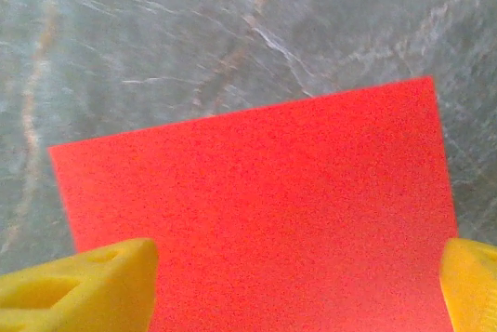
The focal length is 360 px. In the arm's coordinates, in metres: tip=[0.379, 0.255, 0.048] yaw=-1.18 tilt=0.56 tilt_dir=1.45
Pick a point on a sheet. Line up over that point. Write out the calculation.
Sheet: at (268, 206)
Where the gripper would land: (344, 211)
Offset right in the picture ~ -0.029 m
Offset up in the picture ~ -0.004 m
Picture right, in the arm's axes = (cos(yaw), sin(yaw)) = (cos(-1.18), sin(-1.18)) = (0.381, -0.925)
Picture up, in the arm's axes = (-sin(yaw), cos(yaw)) = (0.925, 0.381)
Move = offset right * picture right + offset up * picture up = -0.029 * (0.381, -0.925) + (-0.004) * (0.925, 0.381) = (-0.015, 0.025) m
New position = tip + move = (0.379, 0.255) + (-0.015, 0.025) = (0.364, 0.280) m
Distance to move = sqrt((-0.015)**2 + 0.025**2) = 0.029 m
Already lined up (within 0.02 m)? 0.029 >= 0.02, so no
